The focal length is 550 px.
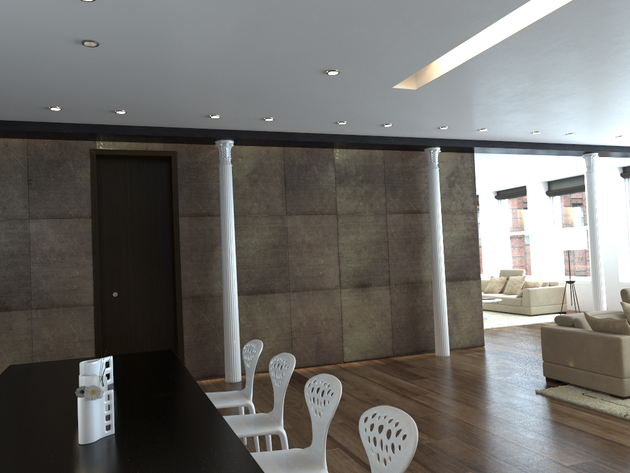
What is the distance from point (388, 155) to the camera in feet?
25.3

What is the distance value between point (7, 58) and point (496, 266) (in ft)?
42.7

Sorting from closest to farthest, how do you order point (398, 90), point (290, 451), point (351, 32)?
point (290, 451)
point (351, 32)
point (398, 90)

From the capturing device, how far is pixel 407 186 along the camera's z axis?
7797mm

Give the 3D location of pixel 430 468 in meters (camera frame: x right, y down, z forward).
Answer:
(0.77, 1.55, 3.65)

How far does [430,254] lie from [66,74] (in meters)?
5.29

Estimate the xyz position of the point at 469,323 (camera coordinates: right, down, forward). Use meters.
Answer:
(2.28, 1.28, 8.05)

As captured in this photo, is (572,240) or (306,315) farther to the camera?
(572,240)

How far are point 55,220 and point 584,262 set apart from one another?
10814 millimetres

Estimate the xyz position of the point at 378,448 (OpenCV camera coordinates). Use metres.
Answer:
(0.25, 0.82, 2.11)

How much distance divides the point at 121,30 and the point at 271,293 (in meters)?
4.06

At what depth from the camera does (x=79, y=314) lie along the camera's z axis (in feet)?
20.4

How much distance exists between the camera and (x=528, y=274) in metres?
13.8

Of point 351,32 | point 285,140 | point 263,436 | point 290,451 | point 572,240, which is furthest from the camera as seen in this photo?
point 572,240

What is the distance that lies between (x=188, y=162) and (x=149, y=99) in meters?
1.62

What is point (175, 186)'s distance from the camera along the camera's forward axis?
21.8ft

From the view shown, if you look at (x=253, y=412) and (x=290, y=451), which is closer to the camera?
(x=290, y=451)

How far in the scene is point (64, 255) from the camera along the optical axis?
20.3ft

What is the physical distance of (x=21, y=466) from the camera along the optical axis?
1988 mm

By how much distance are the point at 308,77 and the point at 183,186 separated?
263 cm

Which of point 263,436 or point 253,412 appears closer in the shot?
point 253,412

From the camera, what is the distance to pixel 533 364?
6759mm

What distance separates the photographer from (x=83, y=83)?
4.62 meters
